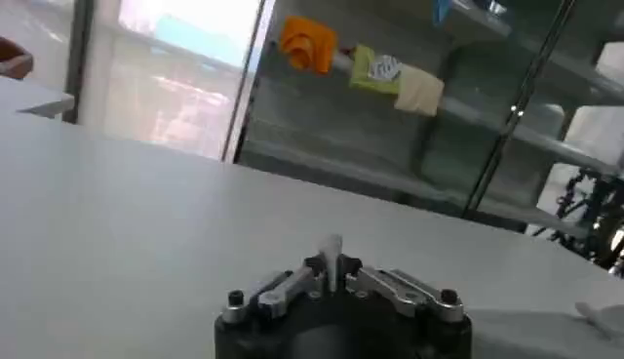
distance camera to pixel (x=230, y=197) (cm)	42.4
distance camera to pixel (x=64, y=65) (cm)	140.4
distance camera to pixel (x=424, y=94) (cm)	120.7
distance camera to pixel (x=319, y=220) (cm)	44.9
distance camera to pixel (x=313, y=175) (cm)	155.9
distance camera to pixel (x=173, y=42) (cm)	145.2
